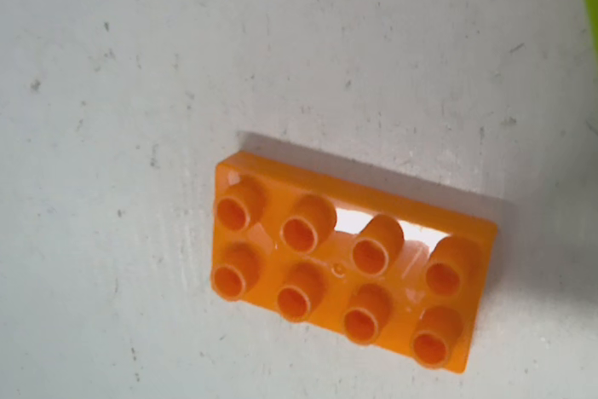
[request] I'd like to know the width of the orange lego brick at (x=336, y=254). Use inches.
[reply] about 1.2in
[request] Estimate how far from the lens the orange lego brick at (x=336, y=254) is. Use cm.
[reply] about 12.2cm
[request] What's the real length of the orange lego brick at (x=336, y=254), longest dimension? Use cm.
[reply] about 5.8cm
